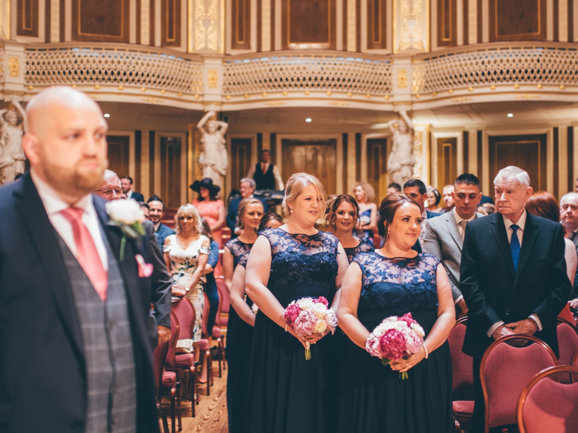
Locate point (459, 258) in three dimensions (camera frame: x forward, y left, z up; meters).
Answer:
(4.16, -1.04, -0.26)

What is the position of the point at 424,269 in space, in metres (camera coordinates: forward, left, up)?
(2.88, -0.57, -0.23)

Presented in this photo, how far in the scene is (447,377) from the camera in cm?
284

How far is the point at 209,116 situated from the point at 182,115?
1152 millimetres

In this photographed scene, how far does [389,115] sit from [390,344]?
434 inches

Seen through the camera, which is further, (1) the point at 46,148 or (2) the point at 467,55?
(2) the point at 467,55

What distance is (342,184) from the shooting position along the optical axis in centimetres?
1470

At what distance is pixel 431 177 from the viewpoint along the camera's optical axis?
14200 mm

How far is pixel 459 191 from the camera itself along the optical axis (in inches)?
167

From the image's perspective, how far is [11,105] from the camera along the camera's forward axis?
12.1 meters

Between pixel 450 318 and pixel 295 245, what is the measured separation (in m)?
0.79

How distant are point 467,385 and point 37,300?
9.20ft

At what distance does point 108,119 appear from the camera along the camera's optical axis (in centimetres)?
1372

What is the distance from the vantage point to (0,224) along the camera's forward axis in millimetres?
1539

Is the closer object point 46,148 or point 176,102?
point 46,148

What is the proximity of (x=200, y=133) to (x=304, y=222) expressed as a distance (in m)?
11.2

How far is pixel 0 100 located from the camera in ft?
40.1

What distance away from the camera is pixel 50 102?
1548 millimetres

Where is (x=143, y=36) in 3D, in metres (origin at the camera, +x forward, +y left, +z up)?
(13.93, 2.87, 3.57)

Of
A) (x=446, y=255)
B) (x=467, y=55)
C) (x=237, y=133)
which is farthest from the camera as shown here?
(x=237, y=133)

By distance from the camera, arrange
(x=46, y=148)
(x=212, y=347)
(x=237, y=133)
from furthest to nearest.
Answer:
(x=237, y=133)
(x=212, y=347)
(x=46, y=148)

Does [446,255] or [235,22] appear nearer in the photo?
[446,255]

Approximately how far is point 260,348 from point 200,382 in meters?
2.93
